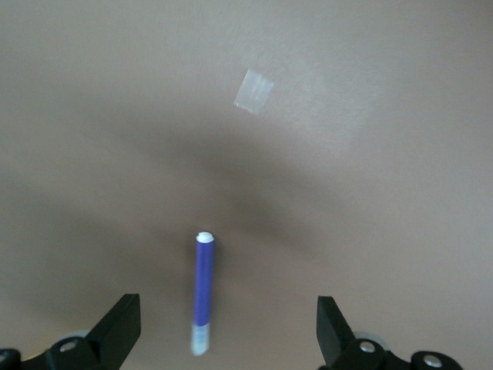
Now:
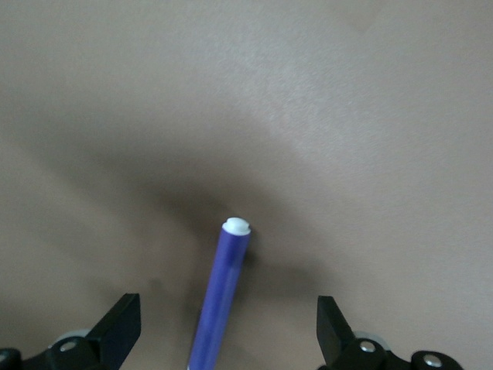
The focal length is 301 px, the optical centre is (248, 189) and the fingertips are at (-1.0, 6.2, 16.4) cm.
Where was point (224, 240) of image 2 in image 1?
[198, 247]
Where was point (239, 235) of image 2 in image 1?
[207, 242]
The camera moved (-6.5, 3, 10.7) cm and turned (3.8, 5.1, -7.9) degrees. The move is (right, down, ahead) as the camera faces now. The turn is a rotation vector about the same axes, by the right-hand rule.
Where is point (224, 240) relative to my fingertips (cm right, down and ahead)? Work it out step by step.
Match in image 1: (198, 247)
Lens distortion: small
With the camera's turn undone = (198, 247) rotated by (-3.8, -5.1, 7.9) degrees = (160, 260)
Disparity in x = 160 - 224 = -64 px
Pixels from centre = 160 - 248 = -88 px
Depth = (focal length * move right - pixels from centre * move ahead) / disparity = (301 * (-6.5) - (-88) * 10.7) / (-64) = (-1956.5 - (-941.6)) / (-64) = -1014.9 / (-64) = 15.9 cm
Right of the camera = (x - centre x) * depth / focal length = (224 - 248) * 15.9 / 301 = -1.3 cm
Down from the camera = (y - centre y) * depth / focal length = (240 - 189) * 15.9 / 301 = 2.7 cm
Offset = (right, down, depth) - fingertips = (-1.3, 2.7, 15.9) - (-1.0, 6.2, 16.4) = (-0.3, -3.5, -0.5) cm
Between the fingers? no
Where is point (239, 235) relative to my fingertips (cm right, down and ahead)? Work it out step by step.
Match in image 1: (207, 242)
Lens distortion: small
With the camera's turn undone = (207, 242) rotated by (-3.8, -5.1, 7.9) degrees = (170, 256)
Disparity in x = 170 - 239 = -69 px
Pixels from centre = 170 - 248 = -78 px
Depth = (focal length * move right - pixels from centre * move ahead) / disparity = (301 * (-6.5) - (-78) * 10.7) / (-69) = (-1956.5 - (-834.6)) / (-69) = -1121.9 / (-69) = 16.3 cm
Right of the camera = (x - centre x) * depth / focal length = (239 - 248) * 16.3 / 301 = -0.5 cm
Down from the camera = (y - centre y) * depth / focal length = (235 - 189) * 16.3 / 301 = 2.5 cm
Offset = (right, down, depth) - fingertips = (-0.5, 2.5, 16.3) - (-1.0, 6.2, 16.4) = (0.5, -3.7, -0.1) cm
Between the fingers? no
